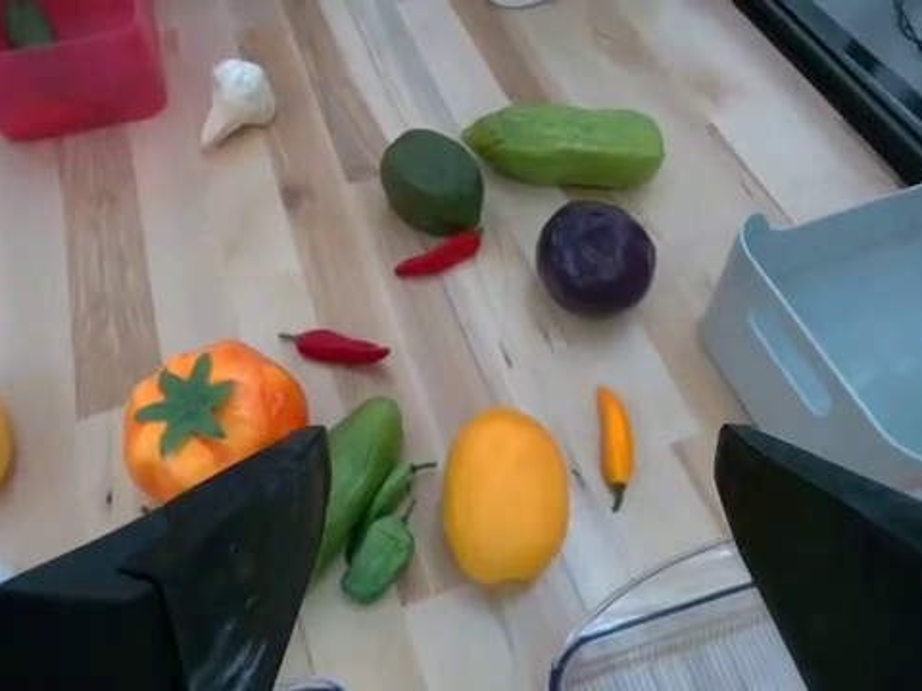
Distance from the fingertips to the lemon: 15.4 centimetres.
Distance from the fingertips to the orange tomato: 19.6 centimetres.
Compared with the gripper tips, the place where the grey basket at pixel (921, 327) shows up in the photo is higher.
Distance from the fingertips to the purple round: 23.2 centimetres.
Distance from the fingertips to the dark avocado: 28.2 centimetres.
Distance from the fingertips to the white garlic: 39.0 centimetres.
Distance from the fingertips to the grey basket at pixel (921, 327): 35.9 centimetres.
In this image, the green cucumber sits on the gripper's right.
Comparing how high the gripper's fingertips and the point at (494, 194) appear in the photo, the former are lower.
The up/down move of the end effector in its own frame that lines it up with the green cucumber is 3.9 centimetres up.
